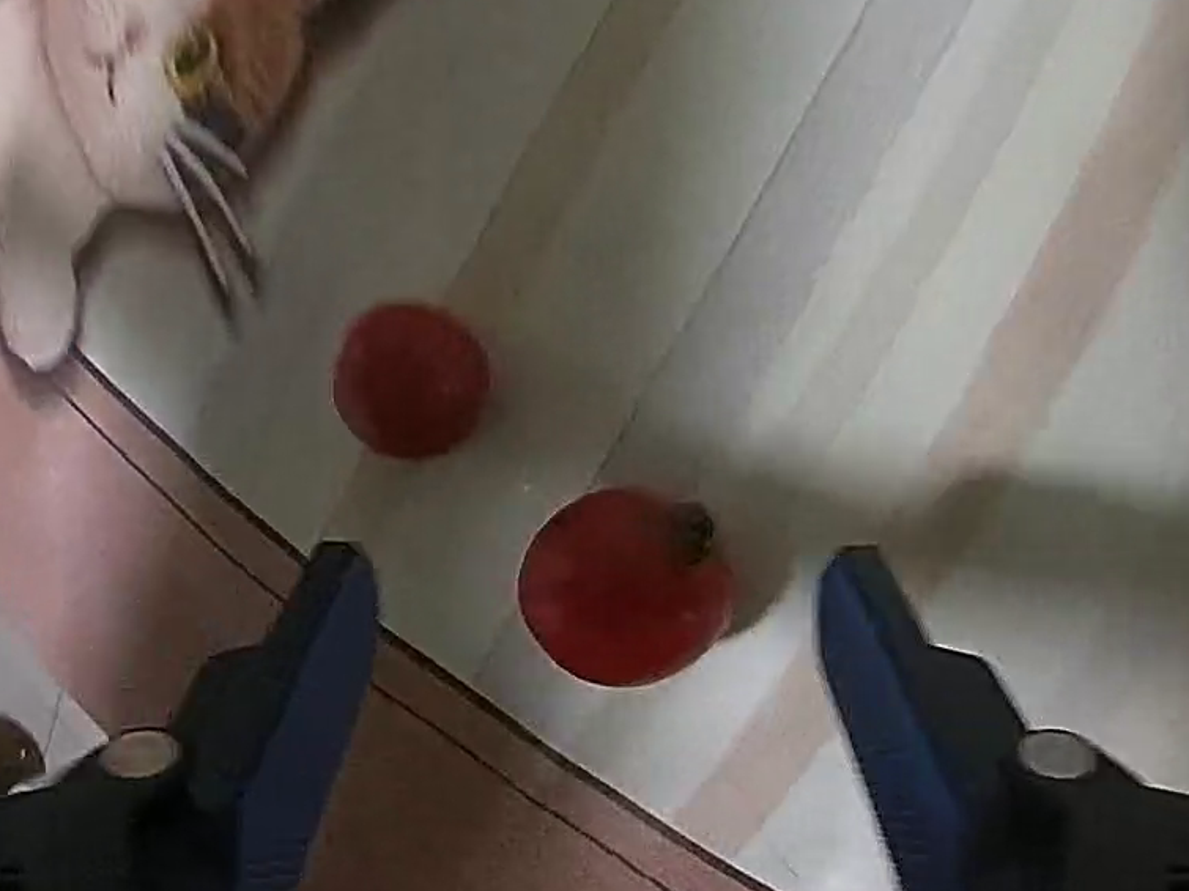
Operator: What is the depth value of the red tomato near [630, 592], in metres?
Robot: 0.15 m
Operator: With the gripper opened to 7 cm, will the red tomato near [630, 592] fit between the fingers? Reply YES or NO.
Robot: YES
